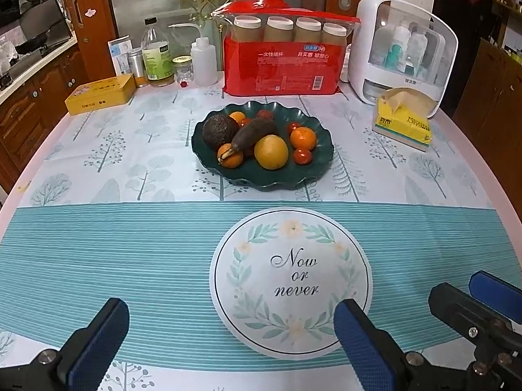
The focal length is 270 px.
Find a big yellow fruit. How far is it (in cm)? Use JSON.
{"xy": [272, 149], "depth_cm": 38.0}
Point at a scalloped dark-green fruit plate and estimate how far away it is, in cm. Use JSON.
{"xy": [291, 176], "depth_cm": 39.3}
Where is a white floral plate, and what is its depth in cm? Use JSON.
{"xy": [284, 266], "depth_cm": 31.6}
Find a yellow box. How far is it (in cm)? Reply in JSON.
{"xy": [108, 92], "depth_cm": 55.2}
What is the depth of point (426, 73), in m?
0.434
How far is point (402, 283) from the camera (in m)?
0.291
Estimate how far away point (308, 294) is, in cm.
29.5
